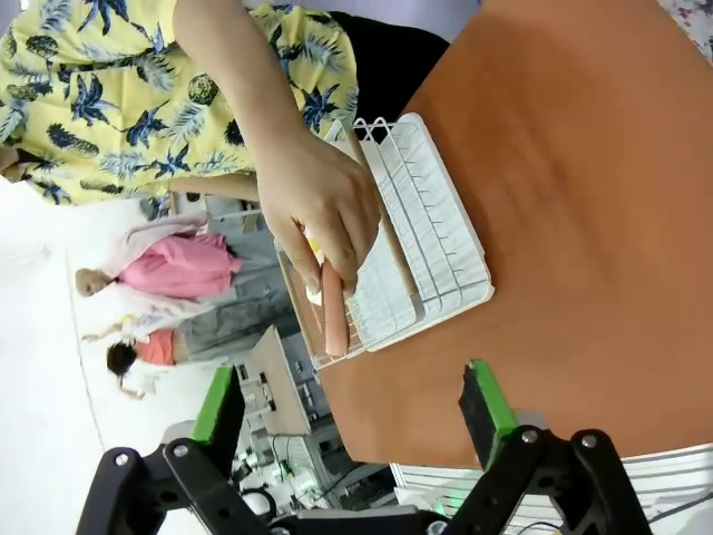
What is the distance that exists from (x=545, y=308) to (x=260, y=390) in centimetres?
231.6

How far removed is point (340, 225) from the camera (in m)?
0.320

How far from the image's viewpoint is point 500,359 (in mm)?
556

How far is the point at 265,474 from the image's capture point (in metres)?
2.636

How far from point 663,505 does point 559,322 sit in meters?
0.308

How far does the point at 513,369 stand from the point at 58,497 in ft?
17.244

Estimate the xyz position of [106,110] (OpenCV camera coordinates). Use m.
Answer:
(-0.365, -0.240, 0.477)

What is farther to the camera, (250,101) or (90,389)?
(90,389)

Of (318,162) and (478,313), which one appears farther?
(478,313)

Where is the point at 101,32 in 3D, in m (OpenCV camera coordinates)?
(-0.328, -0.312, 0.379)

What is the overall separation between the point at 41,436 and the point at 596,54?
5.674m

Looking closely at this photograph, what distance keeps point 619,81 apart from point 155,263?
222.4cm

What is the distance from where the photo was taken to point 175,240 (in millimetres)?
2094

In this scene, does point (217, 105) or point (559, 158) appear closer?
point (559, 158)

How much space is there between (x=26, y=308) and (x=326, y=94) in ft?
18.346

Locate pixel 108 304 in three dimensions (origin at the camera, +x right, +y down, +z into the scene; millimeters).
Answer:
(-3272, 384, 4644)

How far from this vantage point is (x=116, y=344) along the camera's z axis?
268.6 centimetres

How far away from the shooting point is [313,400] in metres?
2.037

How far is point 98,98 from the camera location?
0.459 meters

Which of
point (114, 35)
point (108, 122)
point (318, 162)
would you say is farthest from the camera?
point (108, 122)

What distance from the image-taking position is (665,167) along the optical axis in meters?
0.296

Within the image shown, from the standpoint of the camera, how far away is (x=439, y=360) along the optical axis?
2.278 ft

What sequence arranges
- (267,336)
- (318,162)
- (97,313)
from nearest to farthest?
(318,162)
(267,336)
(97,313)
